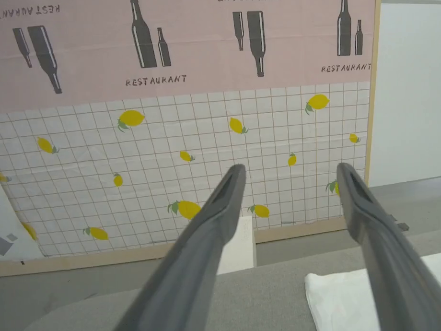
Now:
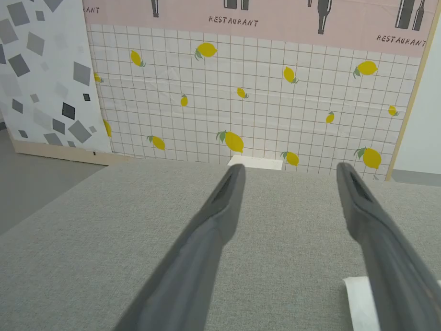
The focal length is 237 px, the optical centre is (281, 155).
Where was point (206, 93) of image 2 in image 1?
[143, 165]
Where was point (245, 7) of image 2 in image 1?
[166, 63]
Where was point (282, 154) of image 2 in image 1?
[249, 209]
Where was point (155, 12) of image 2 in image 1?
[57, 88]
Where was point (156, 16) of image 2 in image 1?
[58, 92]
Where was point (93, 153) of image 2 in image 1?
[21, 262]
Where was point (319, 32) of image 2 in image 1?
[259, 74]
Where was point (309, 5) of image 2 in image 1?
[241, 49]
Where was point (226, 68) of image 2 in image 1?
[160, 133]
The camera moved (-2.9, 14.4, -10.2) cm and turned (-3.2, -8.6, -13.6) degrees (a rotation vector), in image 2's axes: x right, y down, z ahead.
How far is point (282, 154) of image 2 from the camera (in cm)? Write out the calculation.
Same point in image 1: (249, 209)
Lens distortion: small
Corrected for the turn = (249, 209) rotated by (3.2, 8.6, 13.6) degrees = (275, 190)
Parallax in y = 190 − 154 = 36 px
Pixels from centre = 190 − 155 = 35 px
Depth = (focal length × move down − pixels from centre × move ahead) ÷ parallax = (237 × 14.4 − 35 × (-10.2)) ÷ 36 = (3412.8 − (-357)) ÷ 36 = 3769.8 ÷ 36 = 104.7 cm
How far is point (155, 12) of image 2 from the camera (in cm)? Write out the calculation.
Same point in image 1: (57, 88)
Lens distortion: too large to triangulate
Estimated depth ≈ 83.3 cm
